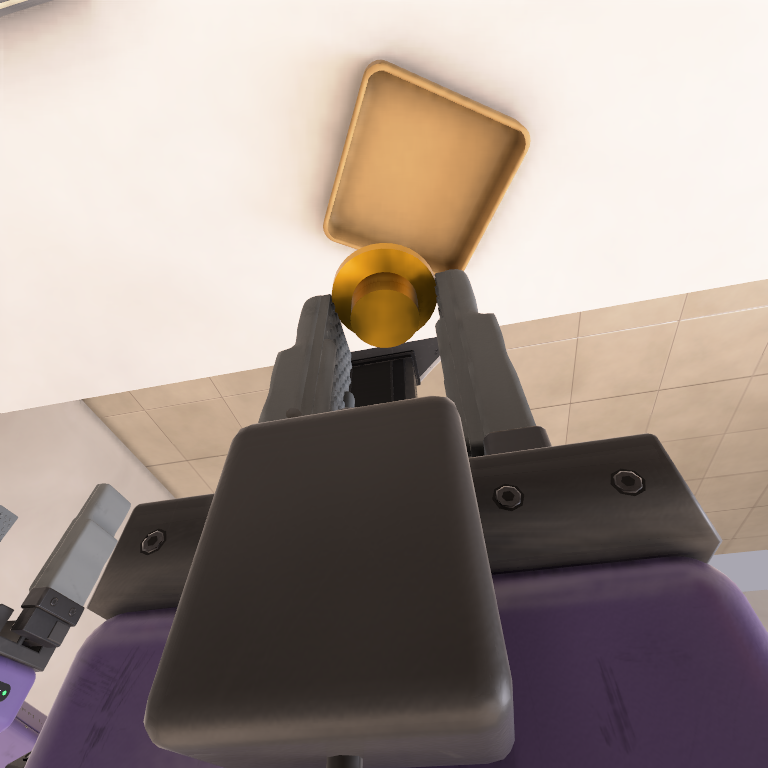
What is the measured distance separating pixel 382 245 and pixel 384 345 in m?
0.03

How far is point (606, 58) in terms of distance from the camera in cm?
23.9

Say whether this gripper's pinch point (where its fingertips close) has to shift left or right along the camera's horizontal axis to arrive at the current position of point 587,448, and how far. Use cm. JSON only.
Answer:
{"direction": "right", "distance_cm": 3.1}

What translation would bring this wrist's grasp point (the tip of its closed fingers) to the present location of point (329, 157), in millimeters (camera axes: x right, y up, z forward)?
(-36, 118, 114)

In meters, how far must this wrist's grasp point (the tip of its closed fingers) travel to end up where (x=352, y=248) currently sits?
0.17

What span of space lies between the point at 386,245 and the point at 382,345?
0.03m

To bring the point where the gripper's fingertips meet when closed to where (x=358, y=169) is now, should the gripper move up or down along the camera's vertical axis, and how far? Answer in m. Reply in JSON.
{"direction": "up", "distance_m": 0.111}

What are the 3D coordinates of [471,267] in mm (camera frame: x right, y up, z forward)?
(65, 87, 322)

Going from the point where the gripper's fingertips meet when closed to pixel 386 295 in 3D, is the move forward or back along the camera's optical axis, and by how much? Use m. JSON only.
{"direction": "back", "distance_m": 0.025}

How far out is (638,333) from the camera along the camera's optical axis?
1482 millimetres

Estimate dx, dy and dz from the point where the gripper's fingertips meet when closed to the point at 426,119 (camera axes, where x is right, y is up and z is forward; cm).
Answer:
(2.3, 13.2, 9.8)

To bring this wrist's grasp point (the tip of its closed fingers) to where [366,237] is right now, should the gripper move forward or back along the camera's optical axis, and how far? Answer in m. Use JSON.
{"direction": "forward", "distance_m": 0.142}

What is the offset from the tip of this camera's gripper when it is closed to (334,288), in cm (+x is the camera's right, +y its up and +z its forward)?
(-1.9, 0.7, -1.2)

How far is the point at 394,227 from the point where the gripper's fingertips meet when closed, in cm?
16.5

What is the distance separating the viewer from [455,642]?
0.115 feet

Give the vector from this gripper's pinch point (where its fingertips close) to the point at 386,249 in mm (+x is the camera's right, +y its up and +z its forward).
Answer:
(-1, 18, -21)

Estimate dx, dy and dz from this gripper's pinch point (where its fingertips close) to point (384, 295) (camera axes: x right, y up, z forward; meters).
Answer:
(-0.002, 0.002, -0.025)

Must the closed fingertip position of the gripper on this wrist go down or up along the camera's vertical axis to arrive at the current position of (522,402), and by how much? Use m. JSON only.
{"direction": "down", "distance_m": 0.029}

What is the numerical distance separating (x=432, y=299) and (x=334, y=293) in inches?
1.31

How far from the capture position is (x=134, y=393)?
164.4cm
